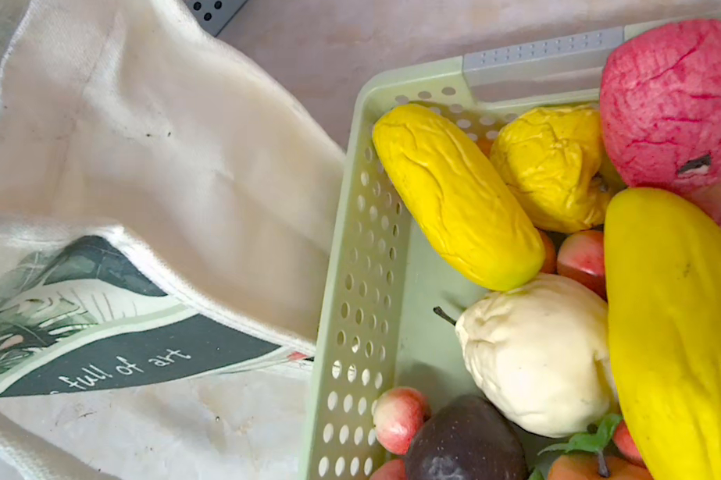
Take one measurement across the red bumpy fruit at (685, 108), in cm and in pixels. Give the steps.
Actual size ≈ 6.7 cm
Endpoints: (672, 23), (698, 190)
Apparent size = √((698 - 672)² + (190 - 23)²) = 169 px
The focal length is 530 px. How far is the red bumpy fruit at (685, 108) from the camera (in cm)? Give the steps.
Depth = focal length · actual size / apparent size = 530 · 6.7 / 169 = 21.0 cm
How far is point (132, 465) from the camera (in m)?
0.41
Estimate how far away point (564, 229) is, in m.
0.28
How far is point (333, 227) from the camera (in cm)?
30.9
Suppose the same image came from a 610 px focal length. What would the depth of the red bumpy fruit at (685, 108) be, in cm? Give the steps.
Depth = focal length · actual size / apparent size = 610 · 6.7 / 169 = 24.2 cm
